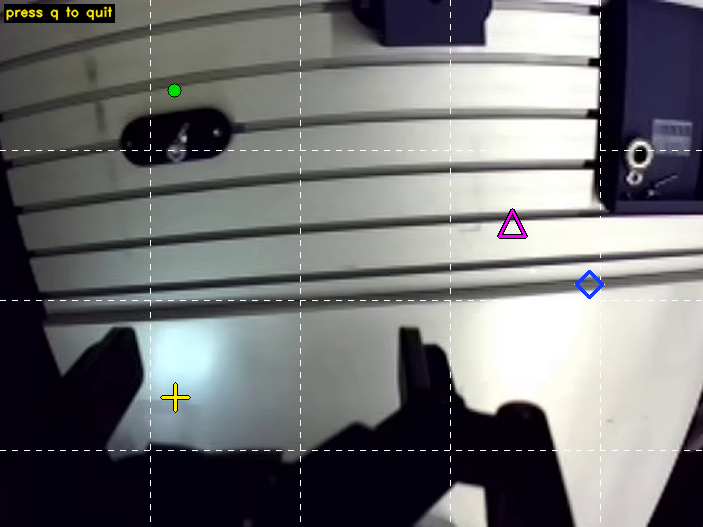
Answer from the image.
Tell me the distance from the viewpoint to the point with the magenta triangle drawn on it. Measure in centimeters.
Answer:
50.2 cm, roughly.
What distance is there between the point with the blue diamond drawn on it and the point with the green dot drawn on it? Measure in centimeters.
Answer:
It comes to 45.2 cm.
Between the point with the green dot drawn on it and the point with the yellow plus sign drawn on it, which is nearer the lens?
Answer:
I'd say the point with the green dot drawn on it.
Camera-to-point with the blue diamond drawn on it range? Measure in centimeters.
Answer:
Maybe 52.7 cm.
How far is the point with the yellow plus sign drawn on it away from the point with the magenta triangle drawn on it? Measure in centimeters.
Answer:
Roughly 40.3 cm.
